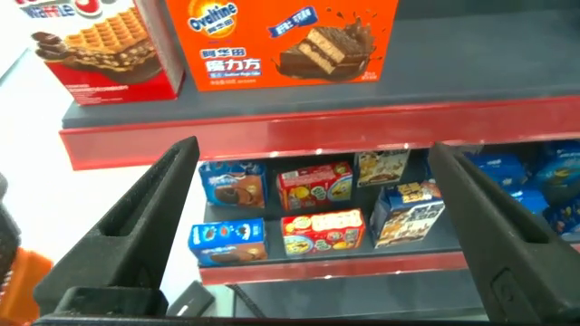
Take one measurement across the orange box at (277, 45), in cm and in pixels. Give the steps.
Real span ≈ 17.0 cm
Opposite edges: (182, 45), (386, 45)
Span in the image = 386 - 182 = 204 px
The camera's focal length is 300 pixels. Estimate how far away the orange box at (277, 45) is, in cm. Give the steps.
Depth = focal length · real span / span in the image = 300 · 17.0 / 204 = 25.0 cm
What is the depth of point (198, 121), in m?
0.27
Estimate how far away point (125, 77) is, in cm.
25.7
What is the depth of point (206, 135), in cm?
26.9
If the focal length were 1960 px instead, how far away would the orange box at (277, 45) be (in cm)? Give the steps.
Depth = focal length · real span / span in the image = 1960 · 17.0 / 204 = 163.3 cm
